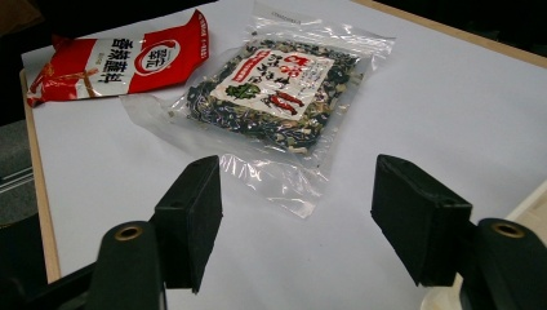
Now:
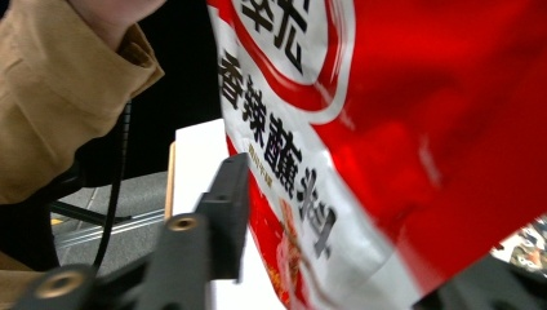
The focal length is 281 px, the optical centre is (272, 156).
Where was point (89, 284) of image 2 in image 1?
on the gripper
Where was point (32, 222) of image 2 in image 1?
out of view
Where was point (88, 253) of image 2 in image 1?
out of view
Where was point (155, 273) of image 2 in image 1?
on the gripper
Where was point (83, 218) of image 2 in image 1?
out of view
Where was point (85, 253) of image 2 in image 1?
out of view
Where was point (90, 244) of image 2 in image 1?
out of view
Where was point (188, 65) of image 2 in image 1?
out of view
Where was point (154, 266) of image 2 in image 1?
on the gripper
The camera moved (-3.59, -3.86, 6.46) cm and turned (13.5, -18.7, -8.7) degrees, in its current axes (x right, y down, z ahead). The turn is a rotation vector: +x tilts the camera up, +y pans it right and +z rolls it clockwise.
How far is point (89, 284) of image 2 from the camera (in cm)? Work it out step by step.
Same point in image 1: it moves with the camera, so can't triangulate
Depth: about 5.9 cm
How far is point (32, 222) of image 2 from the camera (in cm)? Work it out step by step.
Same point in image 1: out of view, so can't triangulate
Depth: about 32.9 cm
